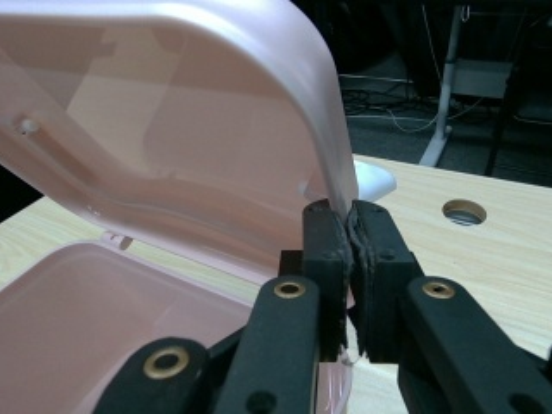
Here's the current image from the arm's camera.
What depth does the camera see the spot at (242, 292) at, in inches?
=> Roughly 14.8 inches
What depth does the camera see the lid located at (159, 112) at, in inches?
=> Roughly 6.8 inches
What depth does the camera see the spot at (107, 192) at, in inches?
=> Roughly 9.7 inches
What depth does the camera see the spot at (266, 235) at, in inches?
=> Roughly 7.7 inches
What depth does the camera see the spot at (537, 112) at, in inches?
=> Roughly 40.0 inches
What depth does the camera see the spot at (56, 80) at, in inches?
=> Roughly 7.0 inches
